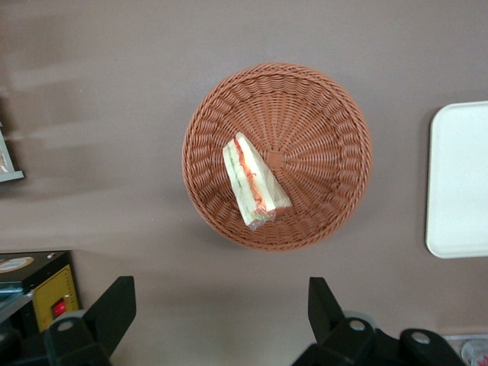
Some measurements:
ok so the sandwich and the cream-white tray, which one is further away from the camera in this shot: The cream-white tray.
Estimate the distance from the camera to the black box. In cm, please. 46.1 cm.
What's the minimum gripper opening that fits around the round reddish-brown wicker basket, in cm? 29.0 cm.
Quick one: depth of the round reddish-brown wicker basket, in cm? 48.0 cm.
